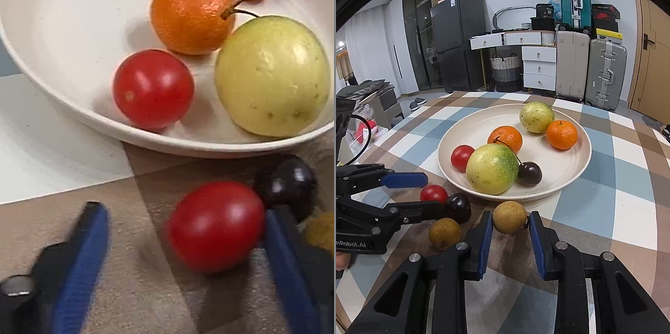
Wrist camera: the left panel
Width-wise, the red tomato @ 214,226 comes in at 1.3 inches.
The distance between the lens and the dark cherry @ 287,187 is 5.0 inches.
